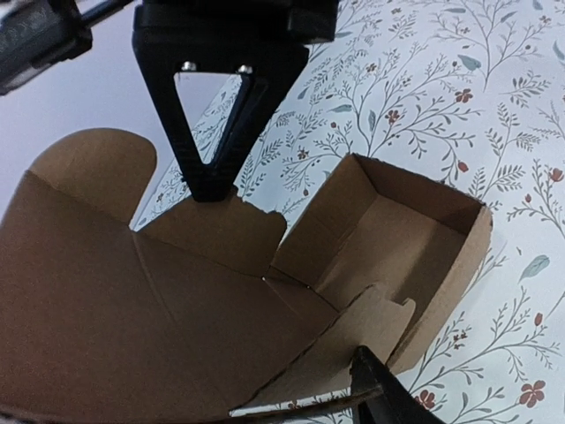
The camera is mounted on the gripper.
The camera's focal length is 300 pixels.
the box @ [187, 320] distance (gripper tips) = 34 millimetres
